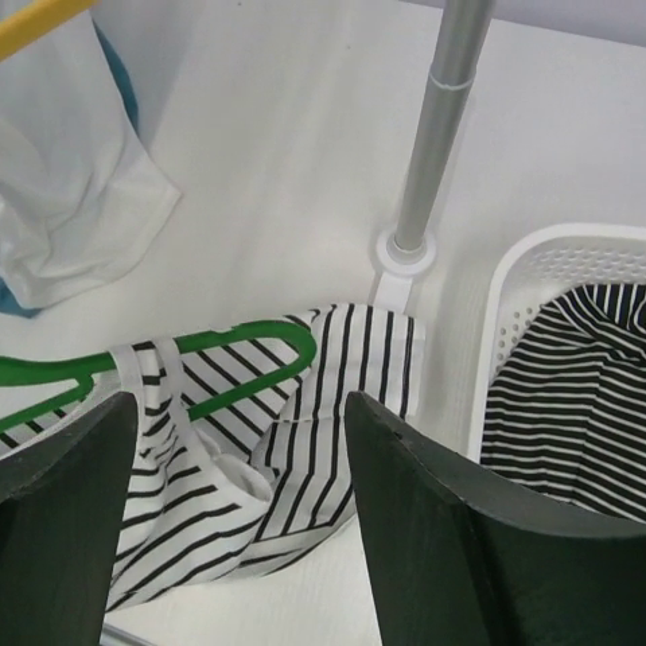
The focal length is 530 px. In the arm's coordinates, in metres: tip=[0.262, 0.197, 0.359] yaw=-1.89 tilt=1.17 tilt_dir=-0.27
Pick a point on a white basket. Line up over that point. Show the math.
White basket: pixel (565, 256)
Where the gripper would land: (282, 460)
Gap right in the picture ≈ 0.243 m
Gap up in the picture ≈ 0.164 m
Picture right, in the arm's axes = (cos(yaw), sin(yaw)) = (cos(-1.89), sin(-1.89)) = (-0.314, -0.949)
Picture up, in the arm's axes = (-sin(yaw), cos(yaw)) = (0.949, -0.314)
Move = gap right · picture right + gap up · picture up = 0.243 · (-0.314, -0.949) + 0.164 · (0.949, -0.314) = (0.079, -0.282) m
New position = tip + move = (0.262, 0.197) + (0.079, -0.282) = (0.341, -0.085) m
Length of the move = √(0.079² + (-0.282)²) = 0.293 m
Lined up before moving (within 0.02 m)? 0.293 ≥ 0.02, so no
